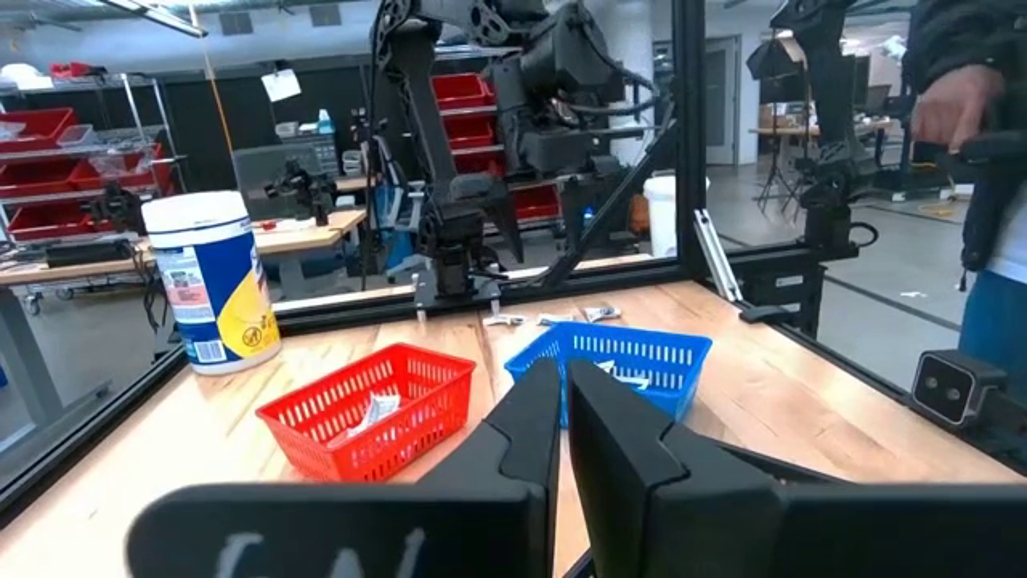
Give me the depth of the red basket at (308, 416). Give it in millimeters. Digits only.
438
Give me the depth of the blue basket at (658, 355). Give it in millimeters. Digits only.
478
Determine the physical width of the red basket at (308, 416). Give it in millimeters. Digits only.
157
Can you estimate how far the blue basket at (658, 355) is from the red basket at (308, 416) in millimeters? Digits only.
312
